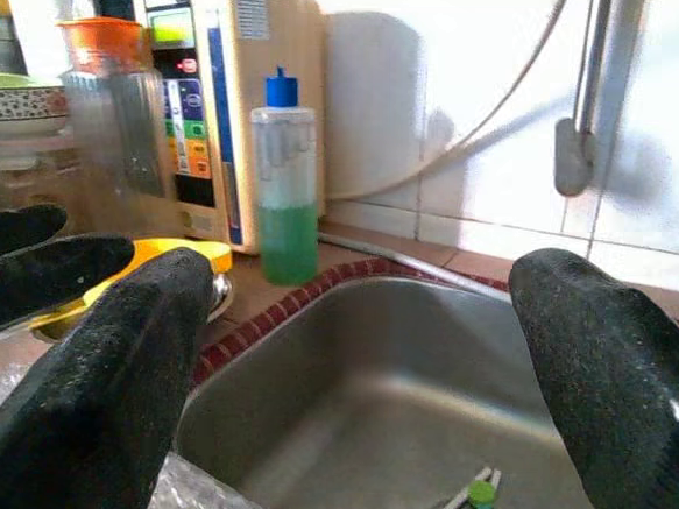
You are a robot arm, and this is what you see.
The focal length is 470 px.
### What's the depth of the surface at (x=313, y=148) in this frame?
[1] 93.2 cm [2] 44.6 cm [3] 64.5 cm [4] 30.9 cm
[2] 44.6 cm

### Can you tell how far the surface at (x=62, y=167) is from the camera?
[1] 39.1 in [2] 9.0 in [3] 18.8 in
[3] 18.8 in

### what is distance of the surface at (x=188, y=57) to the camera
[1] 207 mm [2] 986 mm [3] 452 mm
[3] 452 mm

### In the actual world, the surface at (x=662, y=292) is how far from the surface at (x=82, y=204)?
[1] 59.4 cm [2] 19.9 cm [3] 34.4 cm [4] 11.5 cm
[1] 59.4 cm

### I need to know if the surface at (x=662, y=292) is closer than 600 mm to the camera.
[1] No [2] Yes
[2] Yes

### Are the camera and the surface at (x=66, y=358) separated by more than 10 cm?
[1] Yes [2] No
[2] No

